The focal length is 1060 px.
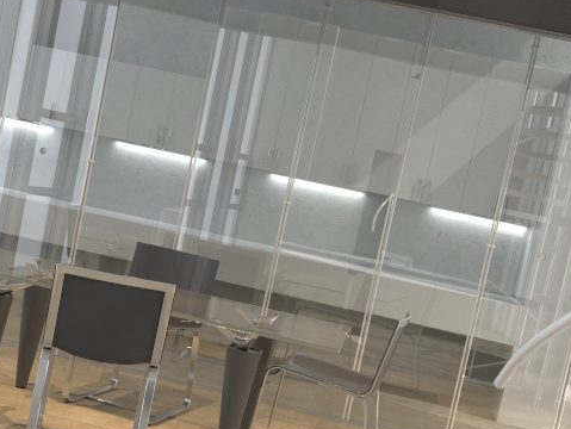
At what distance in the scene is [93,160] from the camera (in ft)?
23.0

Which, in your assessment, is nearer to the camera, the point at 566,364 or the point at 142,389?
the point at 142,389

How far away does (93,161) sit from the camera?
7.00m

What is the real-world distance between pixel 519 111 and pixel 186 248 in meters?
2.31

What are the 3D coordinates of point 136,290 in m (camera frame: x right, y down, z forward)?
(-0.67, 0.34, 4.76)

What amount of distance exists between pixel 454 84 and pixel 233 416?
2.73 metres

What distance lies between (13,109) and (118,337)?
9.29ft

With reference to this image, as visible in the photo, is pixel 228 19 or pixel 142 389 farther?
pixel 228 19

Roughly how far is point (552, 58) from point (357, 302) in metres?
1.96

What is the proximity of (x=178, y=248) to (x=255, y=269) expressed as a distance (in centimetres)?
54

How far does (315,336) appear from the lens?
17.4 ft

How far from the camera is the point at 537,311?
263 inches

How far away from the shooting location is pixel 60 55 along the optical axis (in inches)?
277

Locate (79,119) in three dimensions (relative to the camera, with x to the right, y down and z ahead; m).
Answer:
(-1.36, -0.62, 7.02)

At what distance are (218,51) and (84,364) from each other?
224 centimetres

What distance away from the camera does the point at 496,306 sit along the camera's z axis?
6.70 m

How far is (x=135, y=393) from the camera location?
6451 millimetres

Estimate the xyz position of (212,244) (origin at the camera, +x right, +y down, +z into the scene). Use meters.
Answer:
(-0.48, 0.20, 6.95)

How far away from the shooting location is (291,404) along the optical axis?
6.89 metres

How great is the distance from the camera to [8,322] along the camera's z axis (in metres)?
7.13

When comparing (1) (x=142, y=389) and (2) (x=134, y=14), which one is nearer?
(1) (x=142, y=389)
